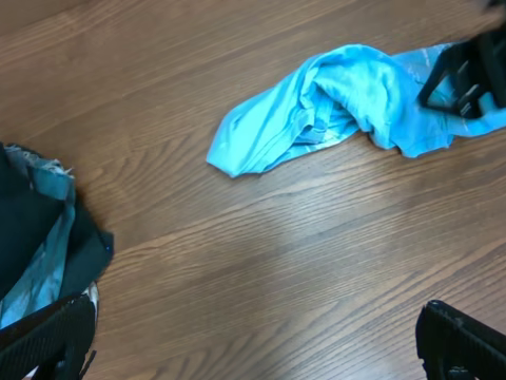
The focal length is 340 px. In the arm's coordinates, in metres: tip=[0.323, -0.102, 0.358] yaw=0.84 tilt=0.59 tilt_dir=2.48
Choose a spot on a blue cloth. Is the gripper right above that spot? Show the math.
Blue cloth: at (349, 93)
Spot straight below the gripper: (269, 253)
Offset right in the picture ≈ 0.099 m
Offset up in the picture ≈ 0.201 m
Picture right, in the arm's axes = (cos(yaw), sin(yaw)) = (cos(0.84), sin(0.84)) = (0.667, 0.745)
Picture up, in the arm's axes = (-sin(yaw), cos(yaw)) = (-0.745, 0.667)
Move = offset right × picture right + offset up × picture up = 0.099 × (0.667, 0.745) + 0.201 × (-0.745, 0.667) = (-0.084, 0.208) m
Goal = tip + move = (0.323, -0.102) + (-0.084, 0.208) = (0.239, 0.106) m
Distance to move = √((-0.084)² + 0.208²) = 0.224 m
Lined up (within 0.02 m)? 0.224 ≥ 0.02, so no
